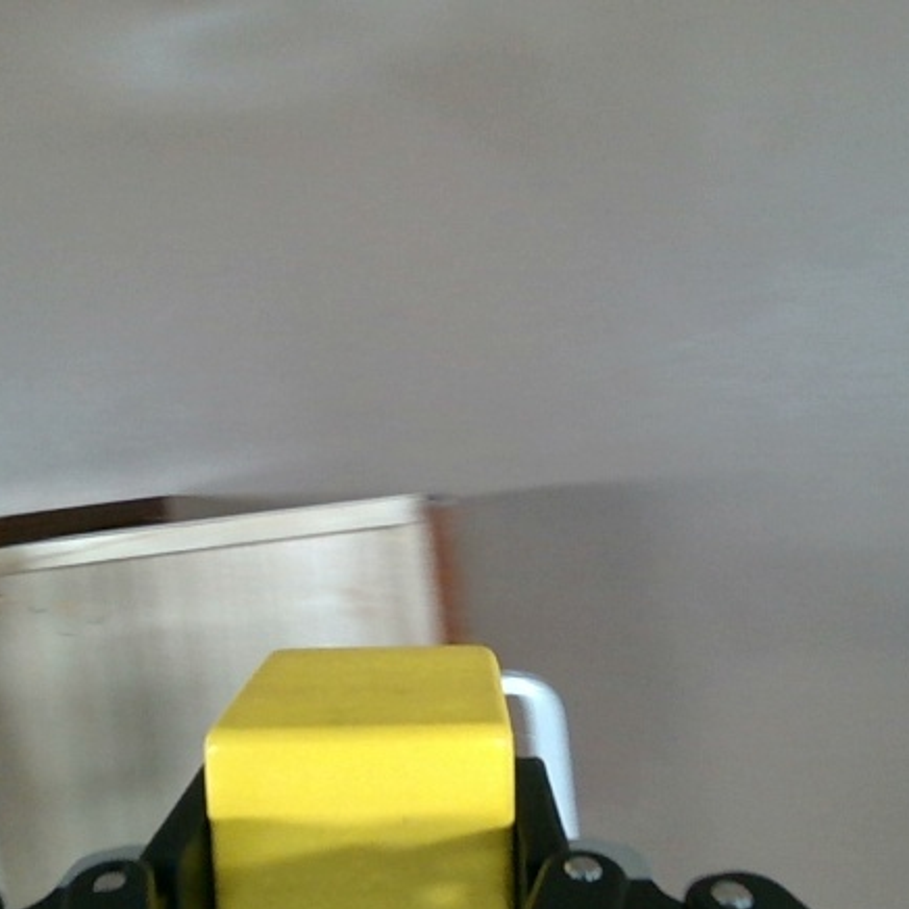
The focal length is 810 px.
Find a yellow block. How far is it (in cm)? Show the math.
Location: (361, 793)
Opposite edges: (213, 823), (511, 823)
Apparent size = 511 − 213 = 298 px
Real size ≈ 5.1 cm
Depth = focal length × real size ÷ apparent size = 810 × 5.1 ÷ 298 = 13.9 cm
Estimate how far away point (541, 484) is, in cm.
45.7
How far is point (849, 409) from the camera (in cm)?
43.3
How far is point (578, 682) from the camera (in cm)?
46.2
